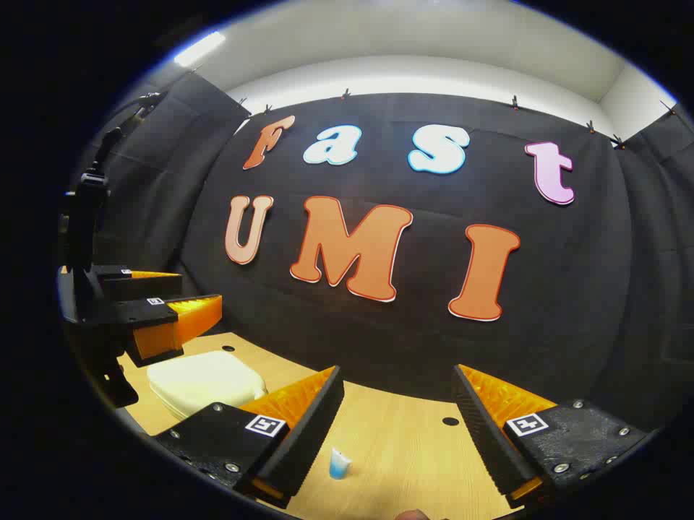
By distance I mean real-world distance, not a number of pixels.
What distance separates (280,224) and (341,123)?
54.1 cm

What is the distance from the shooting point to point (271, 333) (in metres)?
0.83

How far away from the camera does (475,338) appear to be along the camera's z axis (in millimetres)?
547

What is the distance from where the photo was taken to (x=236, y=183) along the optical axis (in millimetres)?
1004

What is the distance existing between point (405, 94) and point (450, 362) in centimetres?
115.9

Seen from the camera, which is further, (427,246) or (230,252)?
(230,252)

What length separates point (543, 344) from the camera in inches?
17.82

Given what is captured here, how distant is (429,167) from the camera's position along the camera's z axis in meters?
0.64

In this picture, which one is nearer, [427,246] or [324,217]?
[427,246]

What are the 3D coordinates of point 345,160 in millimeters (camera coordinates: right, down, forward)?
(-22, -400, 770)

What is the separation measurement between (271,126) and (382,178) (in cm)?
83.3

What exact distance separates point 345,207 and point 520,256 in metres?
0.55

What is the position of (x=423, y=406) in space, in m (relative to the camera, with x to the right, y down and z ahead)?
(0.216, 0.542, 0.586)

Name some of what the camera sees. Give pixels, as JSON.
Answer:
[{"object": "strip light", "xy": [198, 49]}]

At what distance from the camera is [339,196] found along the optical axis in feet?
2.44

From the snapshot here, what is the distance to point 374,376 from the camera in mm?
682

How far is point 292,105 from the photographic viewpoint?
3.331 feet

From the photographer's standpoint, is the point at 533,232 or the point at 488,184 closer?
the point at 533,232
